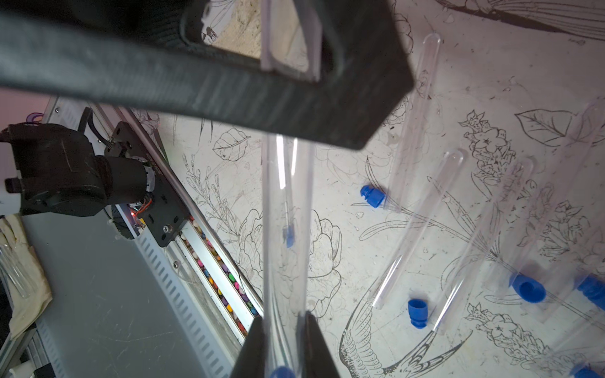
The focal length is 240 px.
- How much distance separates the camera from pixel x=492, y=71?
- About 21.4 centimeters.
- How much distance separates the camera from pixel x=11, y=222?
- About 49.6 centimeters.
- How much distance separates the camera from pixel x=553, y=169?
- About 20.0 centimeters.
- How much distance separates the camera from pixel x=405, y=280?
- About 23.6 centimeters.
- How much distance separates the camera from pixel x=68, y=361?
- About 43.3 centimeters.
- How much distance separates the camera from pixel x=32, y=370?
- About 48.1 centimeters.
- If I'm looking through this camera, how far away is pixel x=166, y=201?
- About 33.1 centimeters.
